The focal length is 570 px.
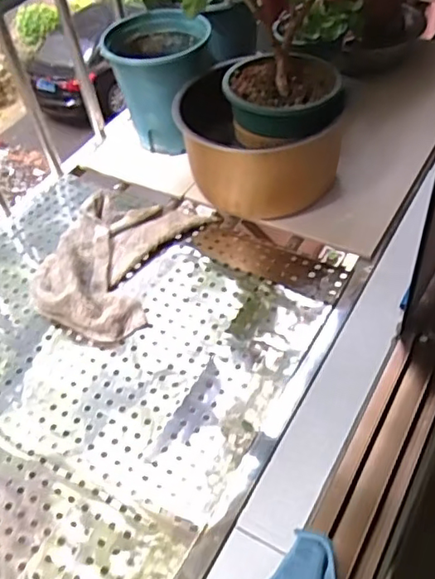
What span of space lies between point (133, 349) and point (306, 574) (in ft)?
1.05

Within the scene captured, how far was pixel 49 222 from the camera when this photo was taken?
837 mm

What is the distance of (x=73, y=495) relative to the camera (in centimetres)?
57.5

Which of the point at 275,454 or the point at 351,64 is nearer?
the point at 275,454

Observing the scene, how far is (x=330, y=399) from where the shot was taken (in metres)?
0.62

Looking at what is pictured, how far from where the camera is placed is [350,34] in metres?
0.92

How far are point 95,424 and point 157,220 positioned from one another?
30.7 centimetres

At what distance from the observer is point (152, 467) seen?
1.938ft

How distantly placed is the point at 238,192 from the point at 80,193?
283 millimetres

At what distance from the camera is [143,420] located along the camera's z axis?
631 mm

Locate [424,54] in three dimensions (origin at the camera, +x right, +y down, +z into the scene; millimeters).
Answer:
(367, -417, 997)

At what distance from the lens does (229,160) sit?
71.5 centimetres

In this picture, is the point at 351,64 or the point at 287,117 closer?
the point at 287,117

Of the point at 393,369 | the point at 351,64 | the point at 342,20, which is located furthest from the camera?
the point at 351,64

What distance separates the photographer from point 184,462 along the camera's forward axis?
0.59 metres

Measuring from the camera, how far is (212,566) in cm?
52.1

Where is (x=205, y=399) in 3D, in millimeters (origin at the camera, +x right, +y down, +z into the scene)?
(-13, 124, 635)

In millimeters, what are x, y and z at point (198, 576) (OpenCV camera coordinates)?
(-17, 262, 517)

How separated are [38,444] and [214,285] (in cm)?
28.0

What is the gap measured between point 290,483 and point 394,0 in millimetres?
920

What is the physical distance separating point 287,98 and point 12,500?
1.856ft

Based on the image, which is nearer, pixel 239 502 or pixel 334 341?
pixel 239 502

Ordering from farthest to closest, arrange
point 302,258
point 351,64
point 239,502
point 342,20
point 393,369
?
1. point 351,64
2. point 342,20
3. point 302,258
4. point 393,369
5. point 239,502
